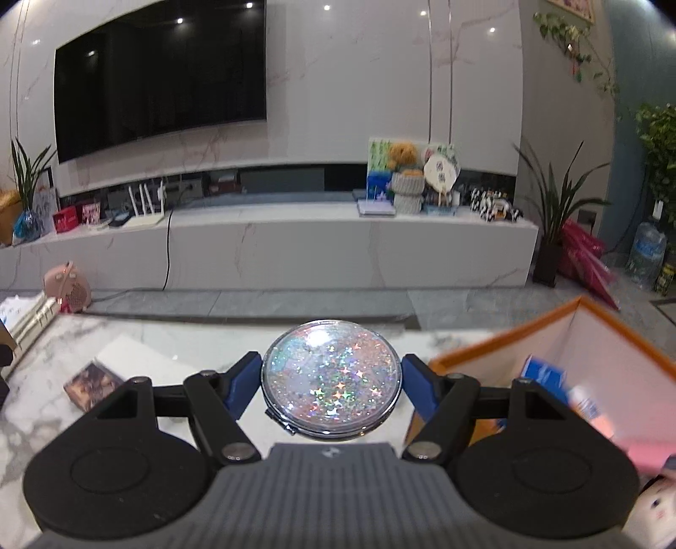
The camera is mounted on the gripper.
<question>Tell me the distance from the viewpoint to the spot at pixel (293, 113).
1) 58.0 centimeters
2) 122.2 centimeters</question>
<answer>2)</answer>
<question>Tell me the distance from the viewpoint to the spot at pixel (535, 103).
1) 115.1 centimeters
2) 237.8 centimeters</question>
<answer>1)</answer>
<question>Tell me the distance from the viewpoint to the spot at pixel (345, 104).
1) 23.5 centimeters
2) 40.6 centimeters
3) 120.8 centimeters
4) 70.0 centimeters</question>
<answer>3)</answer>
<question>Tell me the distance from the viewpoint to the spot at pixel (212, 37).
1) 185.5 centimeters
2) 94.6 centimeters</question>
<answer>2)</answer>
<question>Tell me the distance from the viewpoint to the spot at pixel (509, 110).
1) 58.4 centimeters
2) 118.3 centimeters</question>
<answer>2)</answer>
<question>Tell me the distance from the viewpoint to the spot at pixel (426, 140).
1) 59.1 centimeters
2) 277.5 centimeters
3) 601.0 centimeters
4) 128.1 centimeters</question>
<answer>4)</answer>
